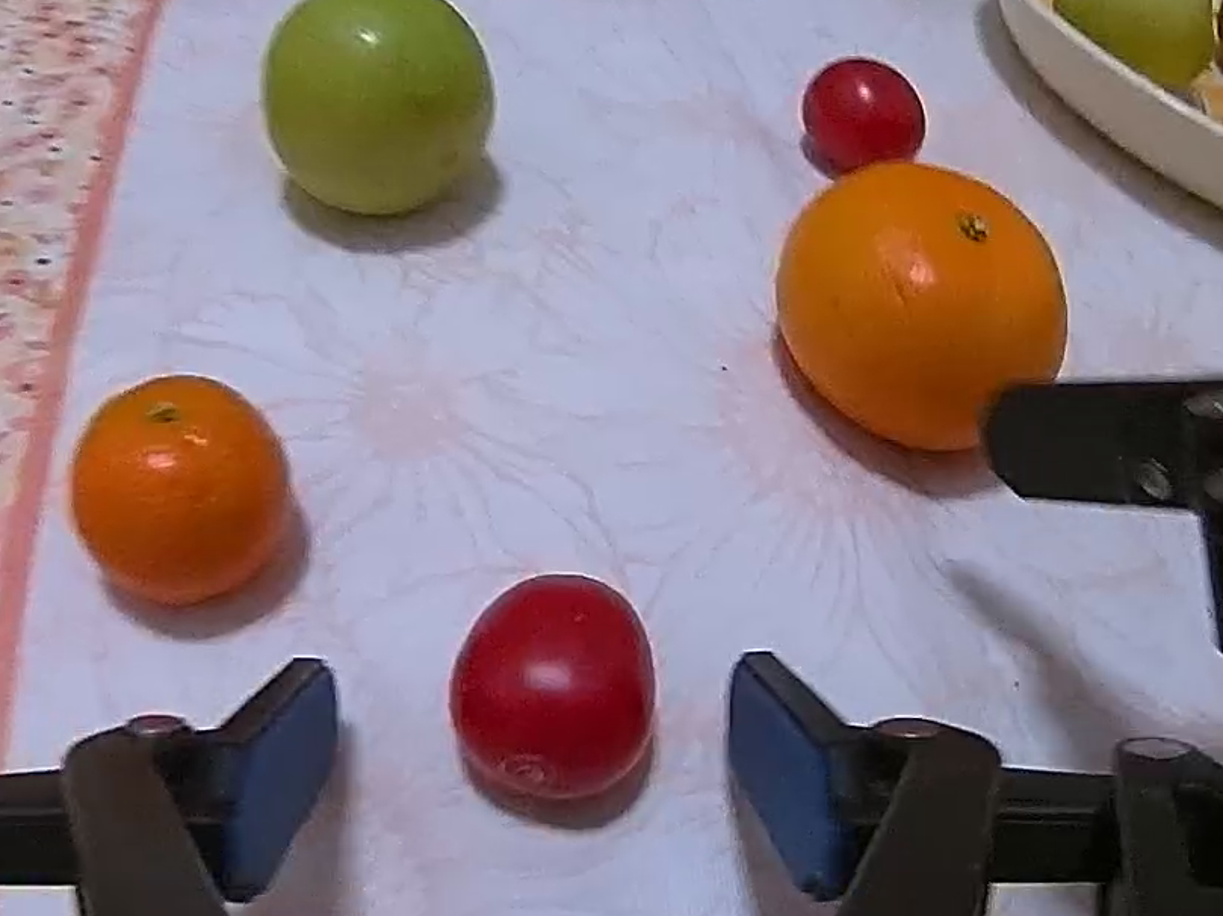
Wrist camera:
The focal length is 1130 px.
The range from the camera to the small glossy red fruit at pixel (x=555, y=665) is sixteen centimetres.
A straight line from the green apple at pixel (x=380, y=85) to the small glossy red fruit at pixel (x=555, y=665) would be thirteen centimetres long.
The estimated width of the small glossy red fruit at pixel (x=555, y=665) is three centimetres.
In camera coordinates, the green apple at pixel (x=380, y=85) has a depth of twenty-three centimetres.
